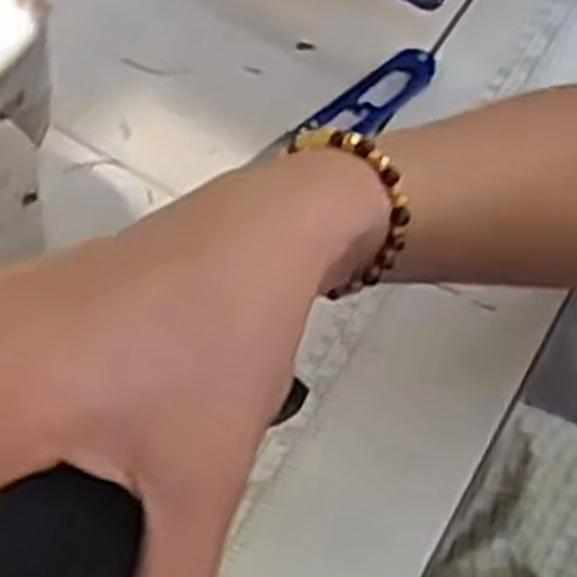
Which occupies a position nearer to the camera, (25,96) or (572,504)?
(25,96)

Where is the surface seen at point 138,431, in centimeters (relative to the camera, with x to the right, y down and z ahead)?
(-3.2, 3.0, 26.0)

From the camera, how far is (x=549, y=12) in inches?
22.62

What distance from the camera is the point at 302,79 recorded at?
1.801 ft

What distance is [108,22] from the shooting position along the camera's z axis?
54.2 cm

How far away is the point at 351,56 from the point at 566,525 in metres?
0.27

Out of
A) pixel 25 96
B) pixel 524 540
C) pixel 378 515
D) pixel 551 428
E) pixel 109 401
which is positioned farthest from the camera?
pixel 551 428

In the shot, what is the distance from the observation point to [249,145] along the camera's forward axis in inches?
20.71

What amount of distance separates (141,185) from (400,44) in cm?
14.7

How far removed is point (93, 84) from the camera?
0.53 m

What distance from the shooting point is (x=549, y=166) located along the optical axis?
1.259 feet

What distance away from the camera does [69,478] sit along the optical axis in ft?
0.85

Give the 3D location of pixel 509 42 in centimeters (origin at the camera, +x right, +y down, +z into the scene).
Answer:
(10.6, -11.8, 56.6)

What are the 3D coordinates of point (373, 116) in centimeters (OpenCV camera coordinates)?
(3.8, -7.8, 53.9)

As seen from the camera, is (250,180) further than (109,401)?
Yes

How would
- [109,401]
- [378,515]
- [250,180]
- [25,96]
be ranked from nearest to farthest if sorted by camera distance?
[109,401], [250,180], [25,96], [378,515]

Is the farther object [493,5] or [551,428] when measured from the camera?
[551,428]

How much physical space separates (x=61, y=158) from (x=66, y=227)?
0.03m

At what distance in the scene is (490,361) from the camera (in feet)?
1.55

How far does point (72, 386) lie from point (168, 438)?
2.4 cm

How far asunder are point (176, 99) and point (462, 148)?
204 millimetres

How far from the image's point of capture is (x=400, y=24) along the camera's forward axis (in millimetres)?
571

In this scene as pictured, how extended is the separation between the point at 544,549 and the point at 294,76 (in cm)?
26.7
